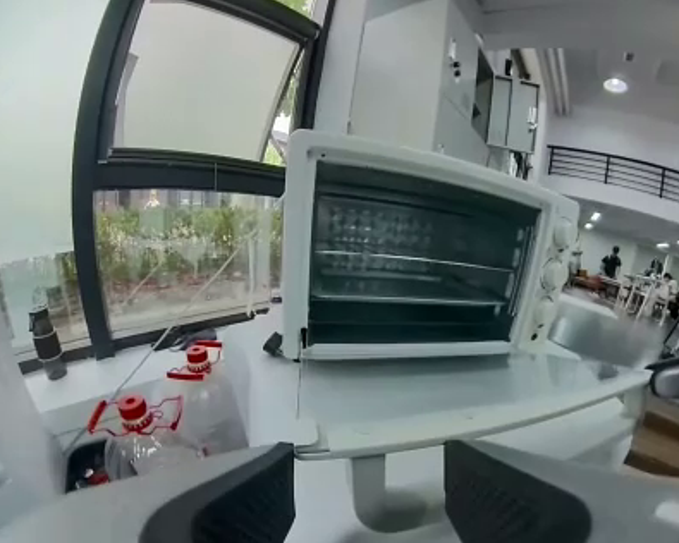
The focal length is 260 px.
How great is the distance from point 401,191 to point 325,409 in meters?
0.304

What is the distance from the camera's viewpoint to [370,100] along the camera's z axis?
1009mm

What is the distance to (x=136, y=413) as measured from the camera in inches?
17.39

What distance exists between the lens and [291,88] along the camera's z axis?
130.1 centimetres

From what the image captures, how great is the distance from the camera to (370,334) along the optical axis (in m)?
0.344

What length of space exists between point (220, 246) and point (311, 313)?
105.8 cm

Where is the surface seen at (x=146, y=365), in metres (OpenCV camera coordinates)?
(-0.708, 0.310, 0.800)

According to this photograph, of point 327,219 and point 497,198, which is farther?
point 327,219

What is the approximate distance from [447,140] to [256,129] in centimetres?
92.7

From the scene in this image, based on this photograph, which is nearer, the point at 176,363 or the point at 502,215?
the point at 502,215

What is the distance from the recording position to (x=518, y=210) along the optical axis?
335 millimetres

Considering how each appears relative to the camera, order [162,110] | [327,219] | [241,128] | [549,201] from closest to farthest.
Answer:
[549,201] < [327,219] < [162,110] < [241,128]

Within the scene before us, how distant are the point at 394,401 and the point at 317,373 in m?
0.122

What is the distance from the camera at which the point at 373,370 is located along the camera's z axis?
279 mm

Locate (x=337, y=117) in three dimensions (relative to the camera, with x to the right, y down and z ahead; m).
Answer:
(-0.019, -0.712, 1.148)

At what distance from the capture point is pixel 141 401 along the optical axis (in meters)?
0.466

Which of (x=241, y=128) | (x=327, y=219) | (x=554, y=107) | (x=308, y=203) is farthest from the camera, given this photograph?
(x=554, y=107)

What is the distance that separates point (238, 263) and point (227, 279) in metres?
0.097

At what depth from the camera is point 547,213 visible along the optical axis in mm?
308

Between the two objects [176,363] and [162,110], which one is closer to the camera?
[176,363]

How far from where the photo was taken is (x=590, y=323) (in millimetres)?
2498

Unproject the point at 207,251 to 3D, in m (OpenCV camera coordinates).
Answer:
(-0.625, -0.106, 1.192)

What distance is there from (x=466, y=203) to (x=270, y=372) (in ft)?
1.221
